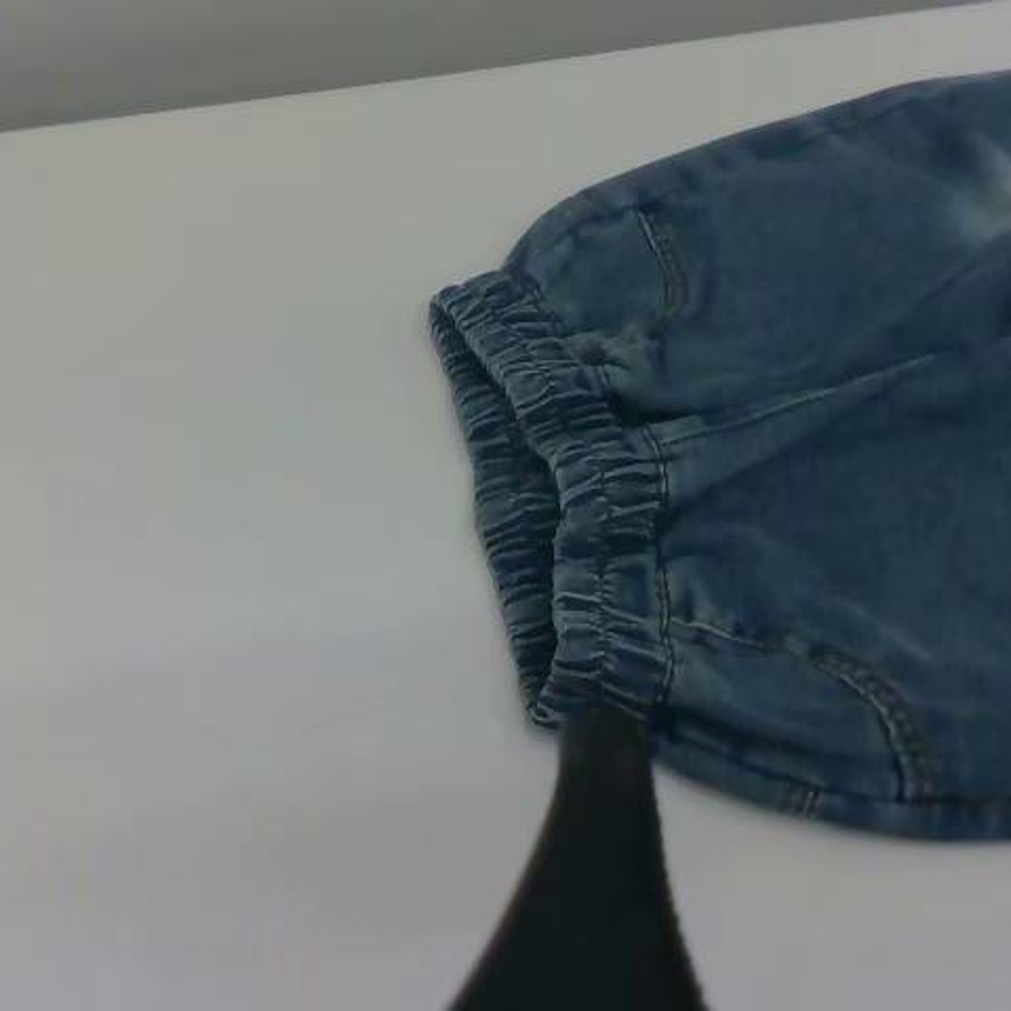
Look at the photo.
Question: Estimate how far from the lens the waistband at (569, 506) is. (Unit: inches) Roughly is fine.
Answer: 20 inches

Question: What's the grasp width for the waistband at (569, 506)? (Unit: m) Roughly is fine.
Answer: 0.08 metres

